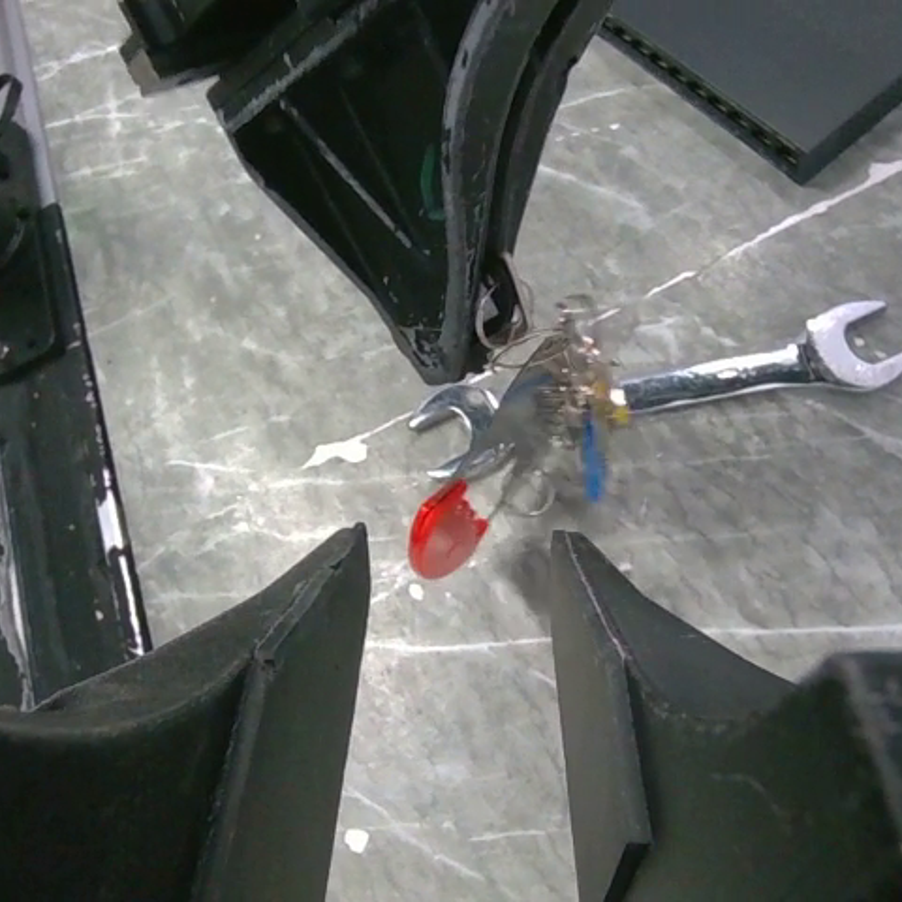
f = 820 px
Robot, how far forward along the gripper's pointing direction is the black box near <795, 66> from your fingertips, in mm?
309 mm
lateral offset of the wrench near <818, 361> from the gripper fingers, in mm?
right 148 mm
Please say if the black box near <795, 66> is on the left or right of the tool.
right
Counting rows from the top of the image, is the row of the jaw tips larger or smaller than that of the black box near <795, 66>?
larger
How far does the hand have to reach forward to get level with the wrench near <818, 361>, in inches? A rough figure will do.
7 in
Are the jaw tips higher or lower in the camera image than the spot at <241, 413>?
lower
